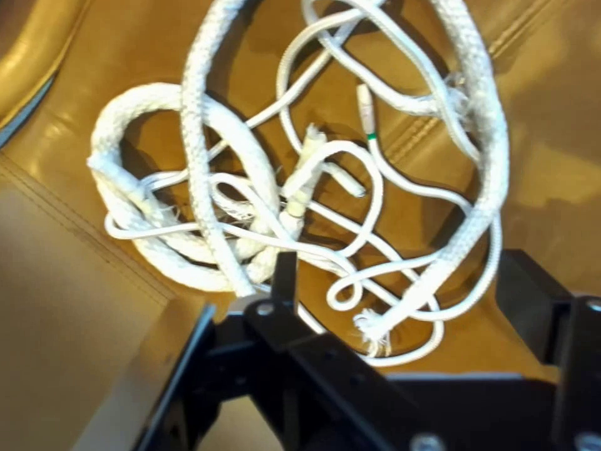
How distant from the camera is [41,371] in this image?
30.7cm

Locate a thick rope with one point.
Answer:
(489, 150)

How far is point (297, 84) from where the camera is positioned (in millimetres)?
291

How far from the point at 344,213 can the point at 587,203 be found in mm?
150

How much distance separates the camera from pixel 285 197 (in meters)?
0.32

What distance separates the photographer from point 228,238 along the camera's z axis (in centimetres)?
35.0

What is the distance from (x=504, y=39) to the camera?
249 mm

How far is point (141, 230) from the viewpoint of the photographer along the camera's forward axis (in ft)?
1.14

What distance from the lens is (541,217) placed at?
10.93 inches

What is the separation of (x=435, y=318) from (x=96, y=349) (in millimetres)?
240

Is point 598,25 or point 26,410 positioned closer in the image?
point 598,25

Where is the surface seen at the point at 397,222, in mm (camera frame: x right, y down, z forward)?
(66, -2, 311)

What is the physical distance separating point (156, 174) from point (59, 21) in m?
0.12

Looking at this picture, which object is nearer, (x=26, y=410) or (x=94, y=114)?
(x=26, y=410)

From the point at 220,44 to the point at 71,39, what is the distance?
0.11 metres

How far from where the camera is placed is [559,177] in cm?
26.6

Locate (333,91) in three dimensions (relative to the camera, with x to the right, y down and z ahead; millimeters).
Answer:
(21, -85, 289)

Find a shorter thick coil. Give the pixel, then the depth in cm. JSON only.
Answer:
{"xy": [139, 97], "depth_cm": 31.7}

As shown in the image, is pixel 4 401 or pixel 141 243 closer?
pixel 4 401
